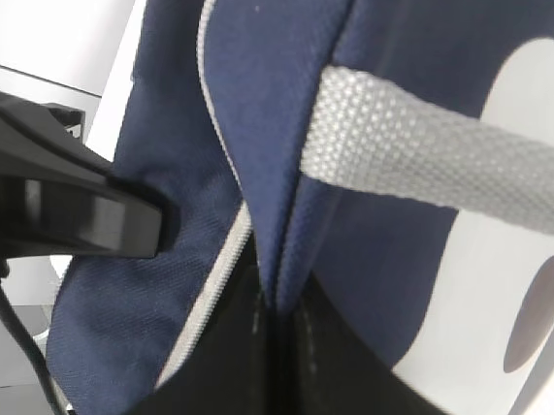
**Please tell me the depth of pixel (2, 7) as seen from the camera.
Options: 60.7cm | 29.0cm**
60.7cm

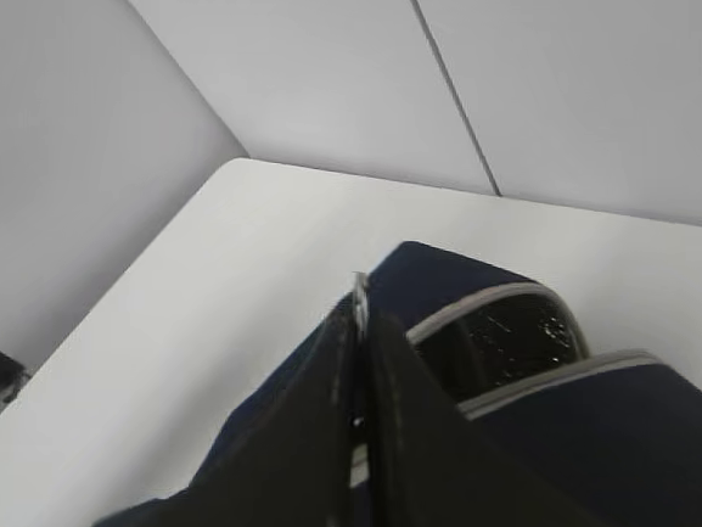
**Please tell me the depth of pixel (449, 487) as seen from the camera.
Options: 13.7cm | 6.6cm | 3.2cm**
6.6cm

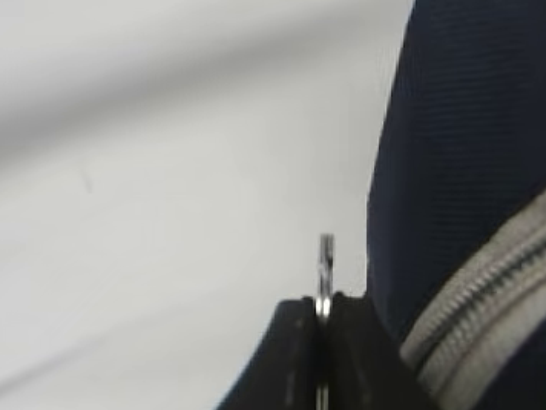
**Please tell me the depth of pixel (261, 198) as seen from the camera.
Options: 21.5cm | 39.0cm**
39.0cm

